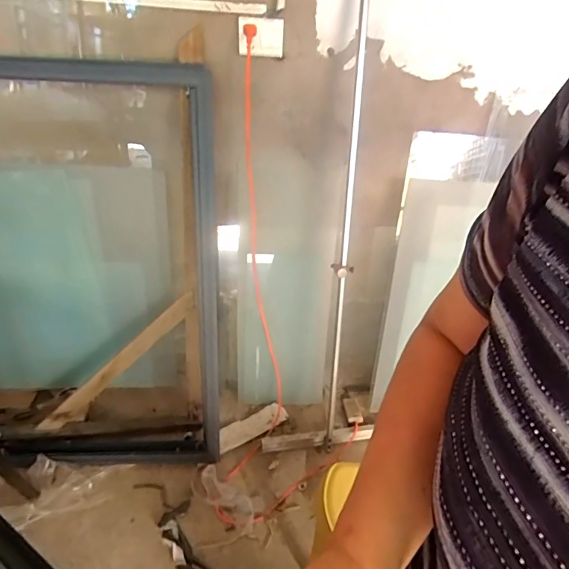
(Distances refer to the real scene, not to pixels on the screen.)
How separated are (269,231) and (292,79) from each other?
0.44 m

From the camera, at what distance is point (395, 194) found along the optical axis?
137.3cm

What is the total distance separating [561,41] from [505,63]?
0.499 feet

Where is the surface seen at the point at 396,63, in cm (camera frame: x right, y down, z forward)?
(31.1, -61.0, 115.2)

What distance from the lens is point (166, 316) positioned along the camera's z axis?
1.30m

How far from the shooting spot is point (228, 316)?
1506 mm

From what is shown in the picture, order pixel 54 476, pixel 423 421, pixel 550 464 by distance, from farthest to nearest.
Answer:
pixel 54 476 > pixel 423 421 > pixel 550 464

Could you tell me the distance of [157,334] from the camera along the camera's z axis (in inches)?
51.89

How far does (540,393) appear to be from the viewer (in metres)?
0.18

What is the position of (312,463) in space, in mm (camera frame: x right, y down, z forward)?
(91, 576, 1369)

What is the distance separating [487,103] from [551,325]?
1.27 m

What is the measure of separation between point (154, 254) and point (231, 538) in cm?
92.2

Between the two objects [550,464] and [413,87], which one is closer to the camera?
[550,464]

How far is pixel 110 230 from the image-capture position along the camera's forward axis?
4.588 feet

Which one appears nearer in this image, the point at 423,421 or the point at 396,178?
the point at 423,421

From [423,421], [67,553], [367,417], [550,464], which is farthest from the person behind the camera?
[367,417]

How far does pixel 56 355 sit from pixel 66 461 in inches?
15.13

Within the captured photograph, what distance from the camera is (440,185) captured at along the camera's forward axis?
129.0 cm

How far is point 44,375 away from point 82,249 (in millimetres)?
502

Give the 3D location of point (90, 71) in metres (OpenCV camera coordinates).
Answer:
(-0.483, -0.533, 1.062)

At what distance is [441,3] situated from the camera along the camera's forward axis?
3.575 ft

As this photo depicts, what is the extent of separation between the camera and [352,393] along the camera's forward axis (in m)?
1.60

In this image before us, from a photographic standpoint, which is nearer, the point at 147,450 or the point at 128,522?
the point at 128,522
